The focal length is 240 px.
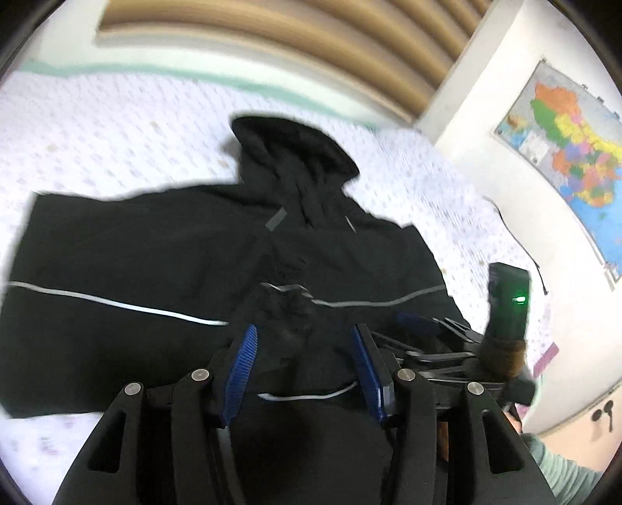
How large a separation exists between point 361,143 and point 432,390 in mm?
832

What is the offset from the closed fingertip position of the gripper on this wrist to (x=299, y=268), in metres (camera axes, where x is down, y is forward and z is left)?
(-0.030, 0.138, 0.007)

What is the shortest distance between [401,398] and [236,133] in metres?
0.413

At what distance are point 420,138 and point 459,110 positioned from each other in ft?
0.913

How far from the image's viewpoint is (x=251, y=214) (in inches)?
11.51

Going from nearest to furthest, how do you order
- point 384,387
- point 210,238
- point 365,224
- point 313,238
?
1. point 384,387
2. point 210,238
3. point 313,238
4. point 365,224

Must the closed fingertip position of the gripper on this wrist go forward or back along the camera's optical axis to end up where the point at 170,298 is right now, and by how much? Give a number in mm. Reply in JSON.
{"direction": "forward", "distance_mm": 42}

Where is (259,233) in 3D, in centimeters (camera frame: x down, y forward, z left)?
(-3.7, 27.7, 5.4)

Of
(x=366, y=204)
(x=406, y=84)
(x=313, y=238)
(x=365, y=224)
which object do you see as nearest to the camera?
(x=313, y=238)

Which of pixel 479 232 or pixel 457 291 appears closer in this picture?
pixel 457 291

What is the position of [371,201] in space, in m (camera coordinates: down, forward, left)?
(-0.154, 0.554, -0.157)

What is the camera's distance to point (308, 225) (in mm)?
341

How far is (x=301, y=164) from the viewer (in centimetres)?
42.4

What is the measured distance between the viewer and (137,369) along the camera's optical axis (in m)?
0.122

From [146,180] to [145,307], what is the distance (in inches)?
9.38

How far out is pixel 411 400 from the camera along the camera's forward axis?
6.0 cm

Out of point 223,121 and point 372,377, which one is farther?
point 223,121

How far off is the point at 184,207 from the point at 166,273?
9.3 centimetres

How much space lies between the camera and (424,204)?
70.0cm

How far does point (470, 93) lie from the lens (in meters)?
0.658

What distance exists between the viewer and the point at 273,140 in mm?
408

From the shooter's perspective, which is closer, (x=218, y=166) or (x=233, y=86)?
(x=218, y=166)

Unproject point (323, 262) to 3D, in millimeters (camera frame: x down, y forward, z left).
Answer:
(-2, 293, -21)

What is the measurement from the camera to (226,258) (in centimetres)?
22.8

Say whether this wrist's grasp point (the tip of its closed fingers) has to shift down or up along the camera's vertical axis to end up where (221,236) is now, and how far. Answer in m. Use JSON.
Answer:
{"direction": "up", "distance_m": 0.064}

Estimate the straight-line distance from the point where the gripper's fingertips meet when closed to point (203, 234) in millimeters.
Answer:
160

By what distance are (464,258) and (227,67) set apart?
96.7 cm
